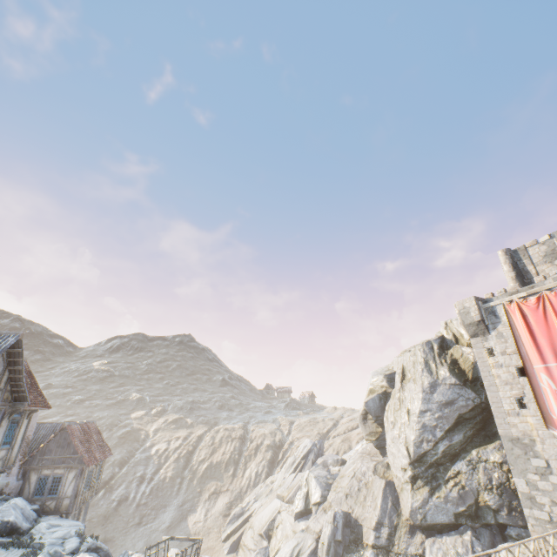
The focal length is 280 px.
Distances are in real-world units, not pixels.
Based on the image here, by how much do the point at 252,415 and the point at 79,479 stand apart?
61.6 meters

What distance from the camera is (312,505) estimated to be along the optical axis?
3059cm

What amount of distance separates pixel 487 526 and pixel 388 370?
53.1ft

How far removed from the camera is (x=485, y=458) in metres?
20.0

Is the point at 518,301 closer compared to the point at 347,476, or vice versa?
the point at 518,301

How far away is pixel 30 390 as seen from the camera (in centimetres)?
1714

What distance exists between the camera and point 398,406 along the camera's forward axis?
89.9 feet

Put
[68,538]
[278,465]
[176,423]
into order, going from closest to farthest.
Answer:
[68,538] → [278,465] → [176,423]

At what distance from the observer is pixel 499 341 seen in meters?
19.6

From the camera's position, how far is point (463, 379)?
22766mm

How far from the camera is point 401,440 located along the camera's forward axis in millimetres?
24750

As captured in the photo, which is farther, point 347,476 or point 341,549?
point 347,476

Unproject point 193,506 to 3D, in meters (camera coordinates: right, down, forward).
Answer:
(-12.62, 33.97, 41.41)

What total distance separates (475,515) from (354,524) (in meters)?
11.0

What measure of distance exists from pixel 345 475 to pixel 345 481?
4.17ft

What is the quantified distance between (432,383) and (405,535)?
12.3m

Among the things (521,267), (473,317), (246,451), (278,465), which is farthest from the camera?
(246,451)

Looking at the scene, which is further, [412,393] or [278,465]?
[278,465]

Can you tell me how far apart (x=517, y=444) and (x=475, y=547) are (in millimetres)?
7736

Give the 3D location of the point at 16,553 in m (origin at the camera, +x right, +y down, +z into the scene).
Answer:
(-14.05, 14.70, 14.91)

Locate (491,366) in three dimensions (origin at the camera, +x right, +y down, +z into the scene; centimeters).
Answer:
(1509, 626, 1975)

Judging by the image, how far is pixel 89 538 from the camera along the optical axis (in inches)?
633

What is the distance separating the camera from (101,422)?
61.7m
